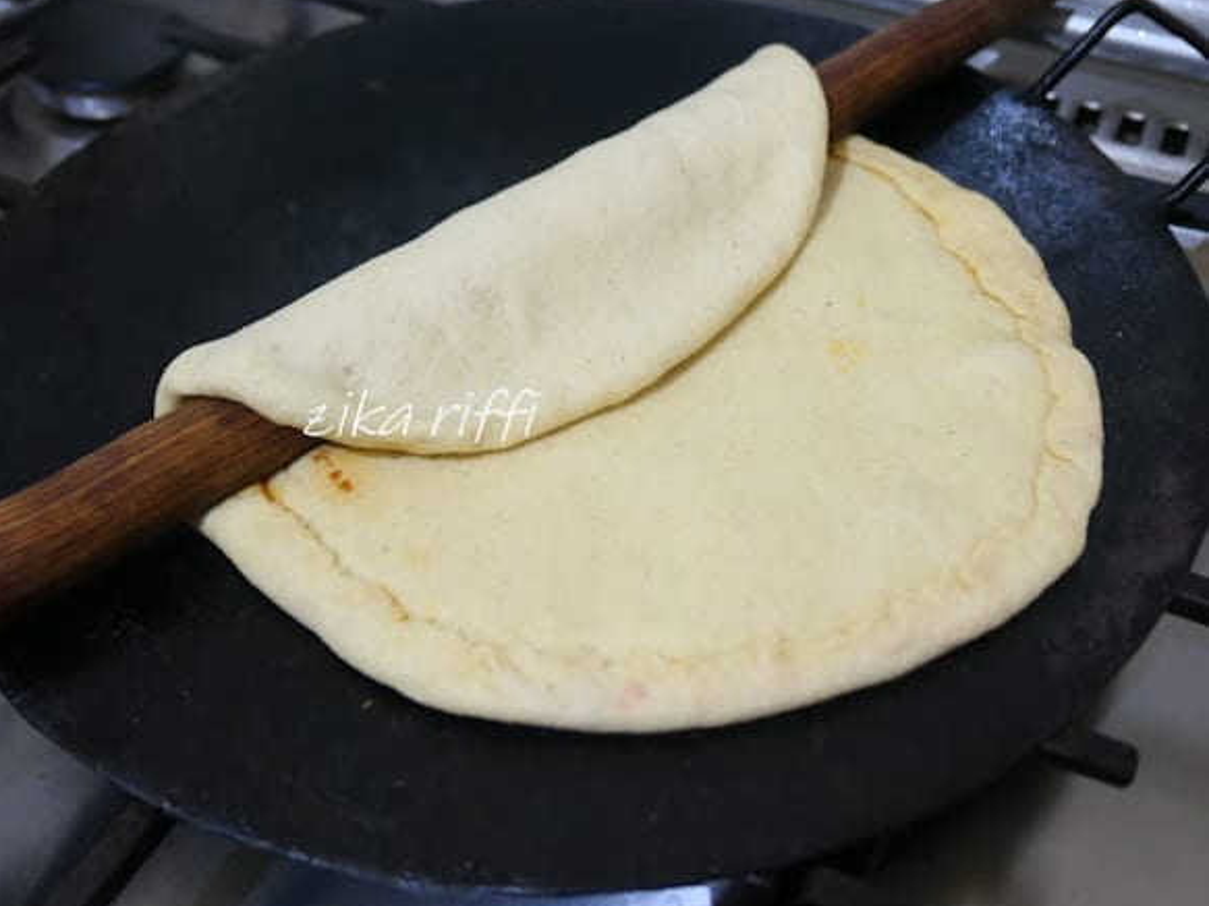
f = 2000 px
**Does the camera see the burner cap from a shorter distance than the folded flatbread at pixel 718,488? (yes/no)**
No.

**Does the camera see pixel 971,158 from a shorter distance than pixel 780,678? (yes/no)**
No.

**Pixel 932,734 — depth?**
56.0cm.

